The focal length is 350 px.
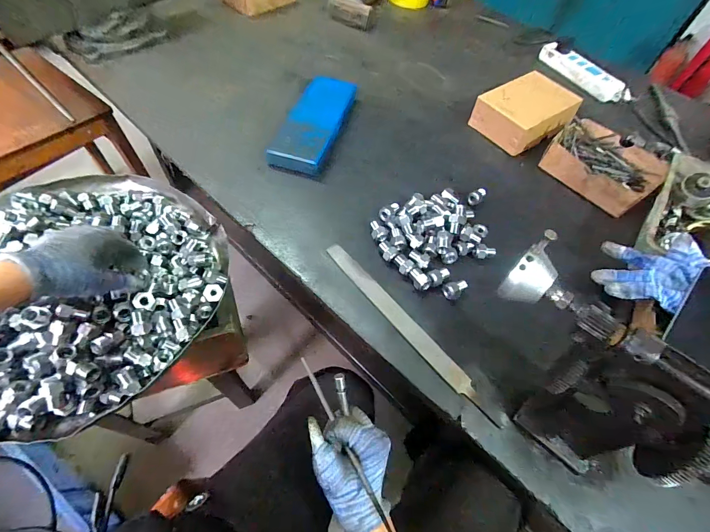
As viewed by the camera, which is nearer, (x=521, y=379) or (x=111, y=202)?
(x=521, y=379)

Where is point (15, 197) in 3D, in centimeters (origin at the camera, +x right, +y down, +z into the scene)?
(-48.5, -9.8, 49.6)

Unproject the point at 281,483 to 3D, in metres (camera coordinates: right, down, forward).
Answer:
(-0.092, 0.273, 0.436)

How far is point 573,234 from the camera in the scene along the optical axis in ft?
1.857

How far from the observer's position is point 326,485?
1.066 ft

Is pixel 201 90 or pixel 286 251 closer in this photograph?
pixel 286 251

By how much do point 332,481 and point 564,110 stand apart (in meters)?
0.695

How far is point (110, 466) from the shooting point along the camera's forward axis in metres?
0.873

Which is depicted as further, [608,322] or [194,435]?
[194,435]

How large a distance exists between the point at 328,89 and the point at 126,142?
0.591 meters

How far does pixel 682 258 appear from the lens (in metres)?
0.442

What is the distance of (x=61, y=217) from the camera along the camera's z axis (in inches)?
18.71

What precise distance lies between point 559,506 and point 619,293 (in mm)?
264

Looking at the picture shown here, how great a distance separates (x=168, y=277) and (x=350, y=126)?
419mm

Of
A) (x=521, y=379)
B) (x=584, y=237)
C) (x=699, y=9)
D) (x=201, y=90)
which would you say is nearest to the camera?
(x=521, y=379)

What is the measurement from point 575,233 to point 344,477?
1.658 feet

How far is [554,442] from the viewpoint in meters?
0.376

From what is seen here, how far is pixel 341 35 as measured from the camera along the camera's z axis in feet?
2.755

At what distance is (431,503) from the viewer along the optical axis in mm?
424

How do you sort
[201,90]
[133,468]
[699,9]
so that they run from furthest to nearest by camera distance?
[699,9] > [133,468] > [201,90]

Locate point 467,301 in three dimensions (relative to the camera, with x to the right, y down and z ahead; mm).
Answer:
(150, 47, 463)

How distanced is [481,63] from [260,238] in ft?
2.313

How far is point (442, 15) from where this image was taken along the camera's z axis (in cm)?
92.1
